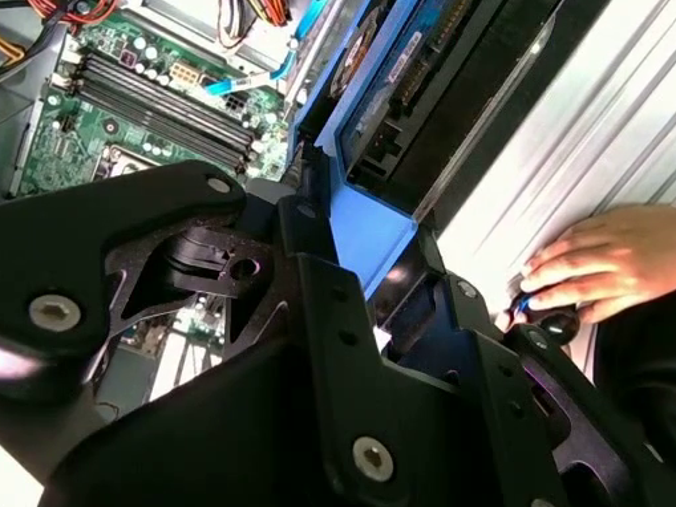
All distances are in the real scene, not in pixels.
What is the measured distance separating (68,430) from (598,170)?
486 mm

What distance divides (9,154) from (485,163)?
1.165 feet

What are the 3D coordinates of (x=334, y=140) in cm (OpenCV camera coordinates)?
(-0.1, -3.5, 16.1)

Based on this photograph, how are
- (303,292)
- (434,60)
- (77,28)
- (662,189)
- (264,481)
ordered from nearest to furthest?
(264,481)
(303,292)
(434,60)
(77,28)
(662,189)

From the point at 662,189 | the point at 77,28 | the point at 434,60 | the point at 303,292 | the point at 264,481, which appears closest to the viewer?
the point at 264,481

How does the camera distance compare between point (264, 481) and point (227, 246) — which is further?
point (227, 246)

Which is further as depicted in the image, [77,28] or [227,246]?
[77,28]

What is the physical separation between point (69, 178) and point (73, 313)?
0.402 m

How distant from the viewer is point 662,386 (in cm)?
70.4

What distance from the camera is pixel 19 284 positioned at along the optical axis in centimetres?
6.5

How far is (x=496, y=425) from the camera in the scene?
0.267 ft

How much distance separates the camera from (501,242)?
0.494 meters

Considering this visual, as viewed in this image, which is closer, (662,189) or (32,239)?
(32,239)

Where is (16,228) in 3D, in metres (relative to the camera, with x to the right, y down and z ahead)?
(-0.045, -0.003, 0.072)

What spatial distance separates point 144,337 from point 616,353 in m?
0.666

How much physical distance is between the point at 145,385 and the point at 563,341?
0.377 meters

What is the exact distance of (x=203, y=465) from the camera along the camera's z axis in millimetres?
62

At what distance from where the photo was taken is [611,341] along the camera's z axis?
2.607 ft

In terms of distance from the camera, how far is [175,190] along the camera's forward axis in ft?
0.320

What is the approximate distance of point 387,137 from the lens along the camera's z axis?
0.461 ft

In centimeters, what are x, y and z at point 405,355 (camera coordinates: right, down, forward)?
(1.6, 2.4, 12.5)

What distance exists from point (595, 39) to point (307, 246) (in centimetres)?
40.1

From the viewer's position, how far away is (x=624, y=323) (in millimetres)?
775
